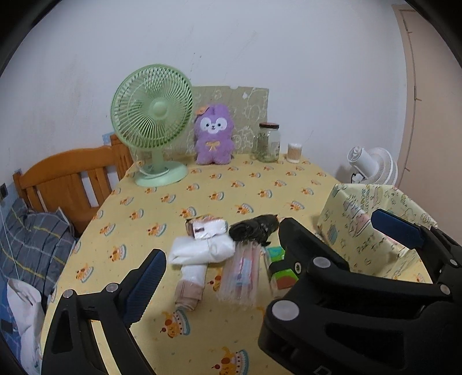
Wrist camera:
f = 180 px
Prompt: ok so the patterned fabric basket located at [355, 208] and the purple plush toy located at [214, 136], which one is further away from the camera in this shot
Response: It's the purple plush toy.

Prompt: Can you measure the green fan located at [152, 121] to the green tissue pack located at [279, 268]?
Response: Roughly 37.7cm in a straight line.

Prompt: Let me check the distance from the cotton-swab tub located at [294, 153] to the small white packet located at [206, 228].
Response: Roughly 51.2cm.

